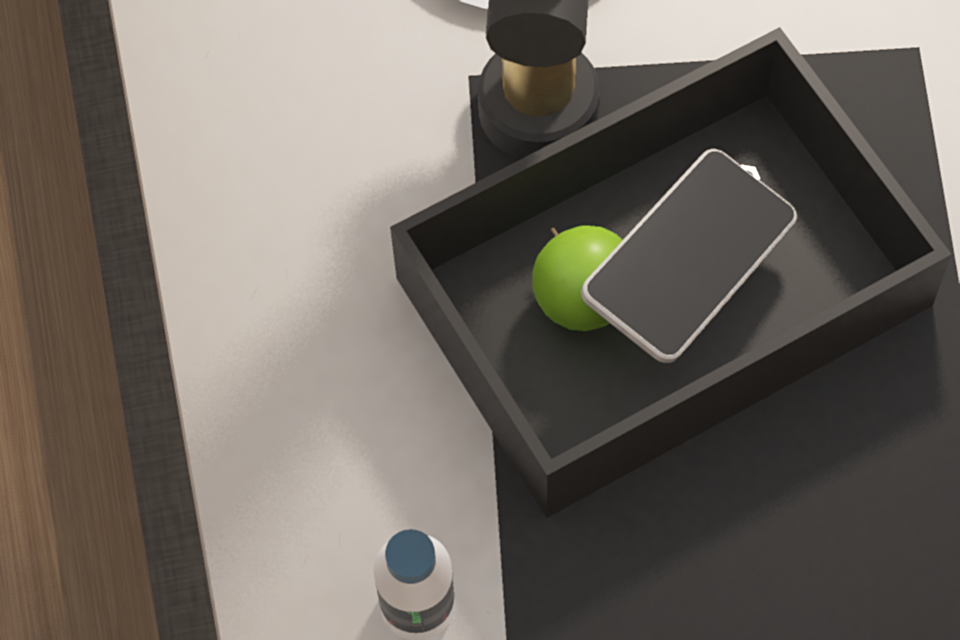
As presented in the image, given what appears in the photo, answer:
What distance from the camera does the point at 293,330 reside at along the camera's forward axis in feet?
4.98

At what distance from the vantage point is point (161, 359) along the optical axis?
2.28 meters

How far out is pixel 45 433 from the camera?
1.63 meters

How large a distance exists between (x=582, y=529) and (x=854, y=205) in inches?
11.62

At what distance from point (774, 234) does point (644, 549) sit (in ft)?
0.74

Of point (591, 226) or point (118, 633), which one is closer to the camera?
point (591, 226)

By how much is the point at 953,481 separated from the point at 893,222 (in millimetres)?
174

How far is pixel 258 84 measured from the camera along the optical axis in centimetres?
160.2

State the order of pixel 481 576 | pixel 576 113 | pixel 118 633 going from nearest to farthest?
1. pixel 481 576
2. pixel 576 113
3. pixel 118 633

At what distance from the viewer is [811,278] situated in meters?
1.52

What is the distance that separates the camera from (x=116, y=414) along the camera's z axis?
2181 mm

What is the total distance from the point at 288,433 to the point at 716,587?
29.6 cm

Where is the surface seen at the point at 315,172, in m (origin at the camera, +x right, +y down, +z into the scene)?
(-0.114, -0.102, 1.570)

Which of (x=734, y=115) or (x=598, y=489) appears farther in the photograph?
(x=734, y=115)

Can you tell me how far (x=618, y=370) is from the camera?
58.92 inches

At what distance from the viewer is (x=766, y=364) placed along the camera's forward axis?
1434 millimetres

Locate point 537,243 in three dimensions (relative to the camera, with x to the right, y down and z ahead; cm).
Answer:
(3.9, -5.2, 153.9)
